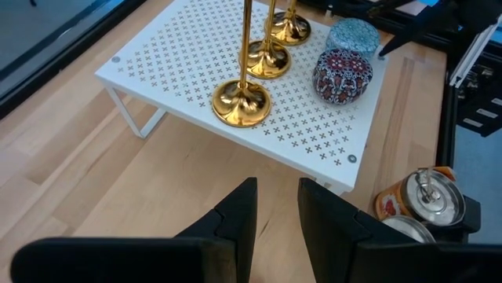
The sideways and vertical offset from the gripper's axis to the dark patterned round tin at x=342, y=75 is 0.08 m right and 0.03 m up.
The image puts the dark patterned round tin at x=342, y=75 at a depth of 0.27 m.
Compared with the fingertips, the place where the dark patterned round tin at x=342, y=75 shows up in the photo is higher.
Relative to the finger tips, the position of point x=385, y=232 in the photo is lower.
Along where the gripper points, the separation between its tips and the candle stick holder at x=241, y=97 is 0.18 m.
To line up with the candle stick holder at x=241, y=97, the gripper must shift left.
